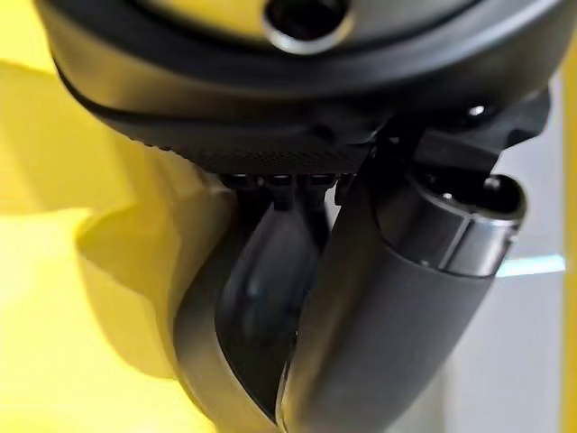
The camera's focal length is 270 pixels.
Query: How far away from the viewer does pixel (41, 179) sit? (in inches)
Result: 3.8 inches.
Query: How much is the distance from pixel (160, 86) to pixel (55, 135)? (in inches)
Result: I'd say 3.3 inches.
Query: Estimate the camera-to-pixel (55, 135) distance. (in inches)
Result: 3.8 inches from the camera.
